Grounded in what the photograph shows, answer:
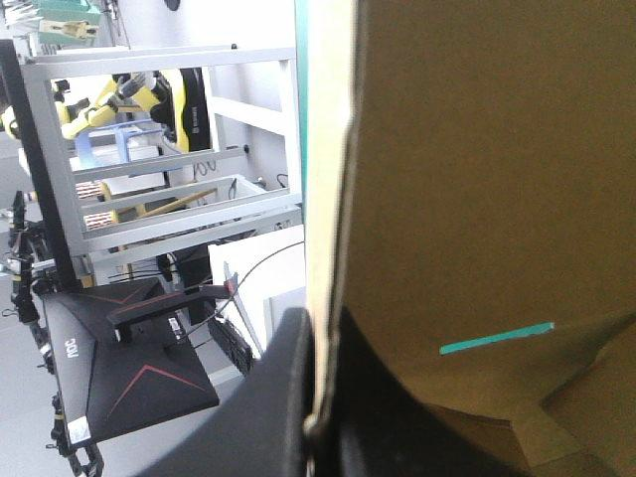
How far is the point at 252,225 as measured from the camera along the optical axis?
260.6cm

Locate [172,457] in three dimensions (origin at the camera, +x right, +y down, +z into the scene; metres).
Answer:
(-0.018, 0.031, 0.062)

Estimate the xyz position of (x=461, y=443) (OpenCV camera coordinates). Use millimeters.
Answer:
(19, 30, 64)

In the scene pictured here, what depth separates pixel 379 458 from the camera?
6.1 centimetres

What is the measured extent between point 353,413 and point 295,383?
13 mm

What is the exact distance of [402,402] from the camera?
0.252ft

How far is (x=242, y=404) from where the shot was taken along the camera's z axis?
3.01 inches

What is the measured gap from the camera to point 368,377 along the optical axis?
84 millimetres

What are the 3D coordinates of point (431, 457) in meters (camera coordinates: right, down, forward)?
(0.015, 0.030, 0.061)

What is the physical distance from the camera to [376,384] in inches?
3.24

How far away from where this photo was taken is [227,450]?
0.064 metres

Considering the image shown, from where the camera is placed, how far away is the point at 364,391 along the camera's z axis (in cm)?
8.0

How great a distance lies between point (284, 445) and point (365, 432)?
0.011m

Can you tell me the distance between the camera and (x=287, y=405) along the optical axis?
76 mm
